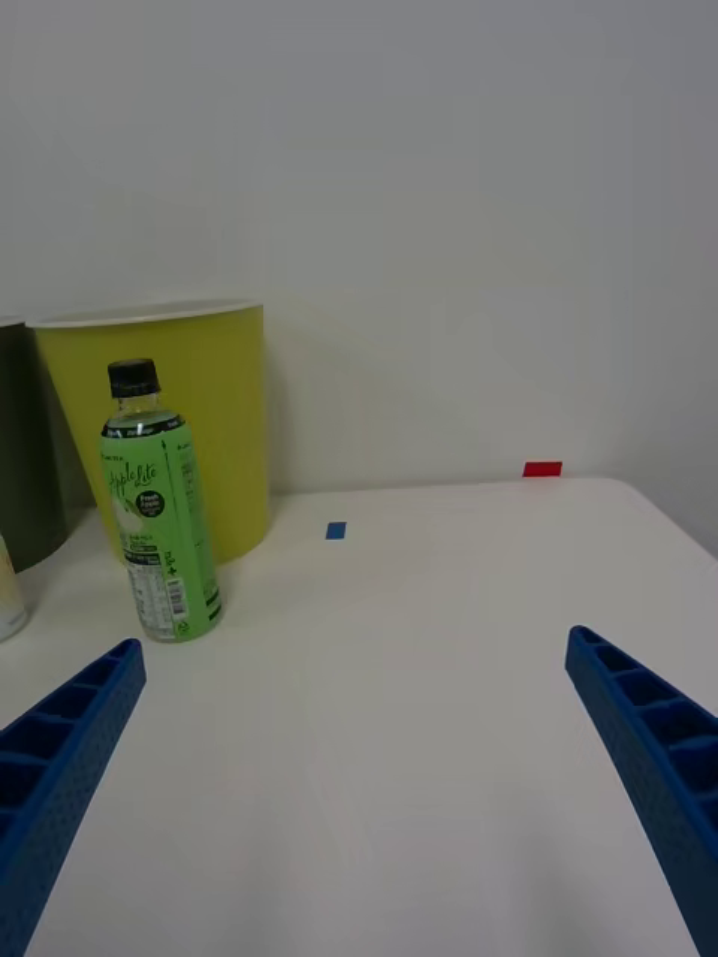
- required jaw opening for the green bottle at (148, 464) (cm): 5.8
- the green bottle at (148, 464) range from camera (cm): 38.5
